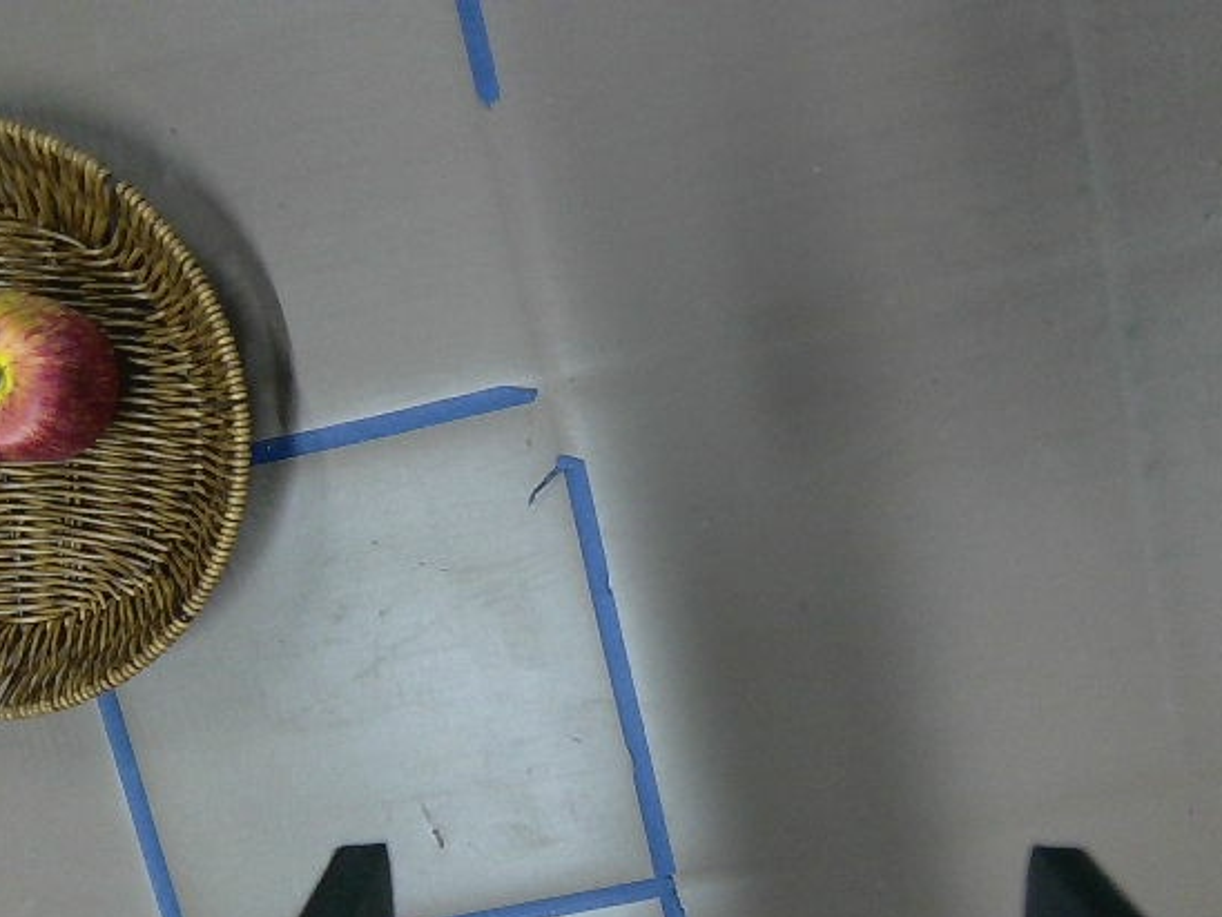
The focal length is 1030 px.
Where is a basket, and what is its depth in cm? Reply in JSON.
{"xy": [39, 581], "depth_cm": 46.6}
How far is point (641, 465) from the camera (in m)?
0.454
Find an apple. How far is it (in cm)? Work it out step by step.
Position in the image: (18, 369)
Opposite edges: (17, 291), (17, 460)
Span in the image = 460 - 291 = 169 px
Real span ~ 6.6 cm
Distance from the camera = focal length * real span / span in the image = 1030 * 6.6 / 169 = 40.2 cm
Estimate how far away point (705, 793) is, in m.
0.473
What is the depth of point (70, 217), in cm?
43.4
